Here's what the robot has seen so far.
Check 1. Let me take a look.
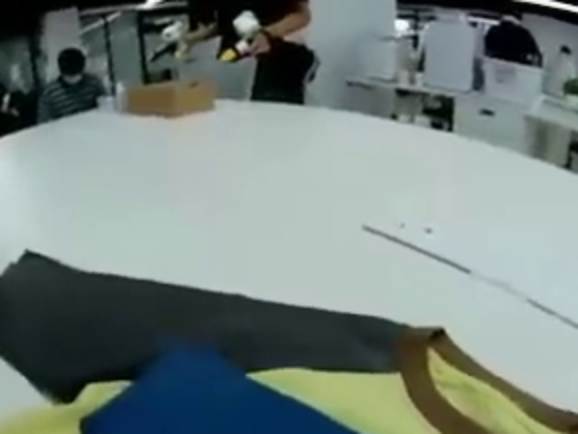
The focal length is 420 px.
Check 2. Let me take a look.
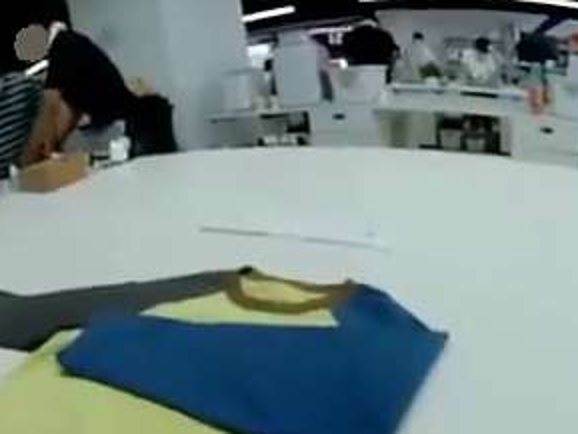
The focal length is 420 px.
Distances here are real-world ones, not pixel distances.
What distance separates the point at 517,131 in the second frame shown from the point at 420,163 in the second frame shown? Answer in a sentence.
My estimate is 4.9 ft.

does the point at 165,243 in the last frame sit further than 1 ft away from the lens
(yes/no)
yes

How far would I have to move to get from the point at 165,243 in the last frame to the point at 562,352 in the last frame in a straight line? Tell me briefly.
~1.7 ft

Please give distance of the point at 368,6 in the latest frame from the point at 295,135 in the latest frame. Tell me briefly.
Approximately 11.4 ft.

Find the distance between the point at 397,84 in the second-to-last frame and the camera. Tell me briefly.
8.0 ft, roughly.

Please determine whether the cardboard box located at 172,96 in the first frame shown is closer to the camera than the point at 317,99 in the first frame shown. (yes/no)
yes

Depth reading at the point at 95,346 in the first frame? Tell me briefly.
Somewhere near 0.8 ft.

